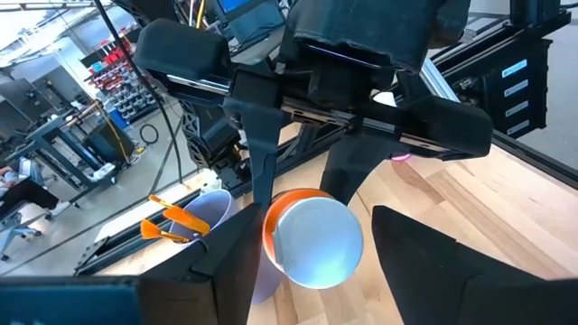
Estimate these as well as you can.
- Which is nearer in depth, the point at (240,104) or the point at (31,152)? Answer in a sentence.
- Of the point at (240,104) and the point at (31,152), the one in front from the camera's view is the point at (240,104).
- Need depth of the point at (145,60) from the camera. No need to be exact. Answer in a sentence.
- In this image, the depth of the point at (145,60) is roughly 0.13 m.
- From the camera's point of view, is the point at (183,264) or the point at (388,243) farther away? Answer in a sentence.
- As for the point at (388,243) and the point at (183,264), the farther away is the point at (388,243).
- What's the distance to the point at (38,252) from the camera position? No need to be exact. Answer in a sentence.
- From the viewpoint of this photo, the point at (38,252) is 3.22 m away.
- What's the distance to the point at (479,156) from the camera position? No need to be exact. Answer in a sentence.
- From the lens, the point at (479,156) is about 0.16 m away.
- Using depth, how far is the point at (31,152) from the point at (240,104)? No need to be exact. Answer in a sentence.
- A straight line from the point at (31,152) to the point at (240,104) would be 4.49 m long.
